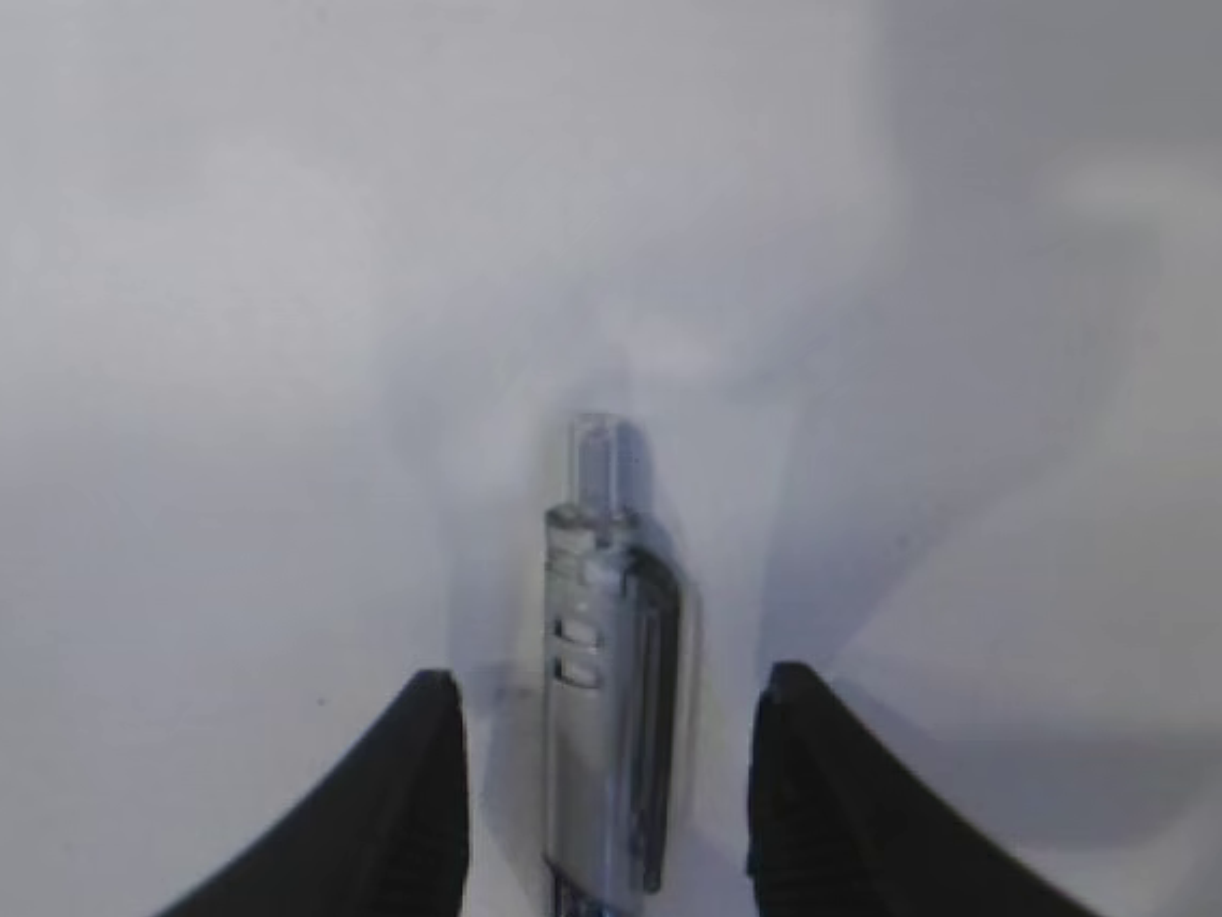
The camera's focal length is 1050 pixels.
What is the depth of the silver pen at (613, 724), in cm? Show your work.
Real span ~ 1.5 cm
Endpoints: (544, 724), (673, 724)
Apparent span = 673 - 544 = 129 px
Depth = focal length * real span / apparent span = 1050 * 1.5 / 129 = 12.2 cm
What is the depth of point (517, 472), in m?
0.126
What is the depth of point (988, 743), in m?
0.130
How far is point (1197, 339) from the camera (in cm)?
12.0
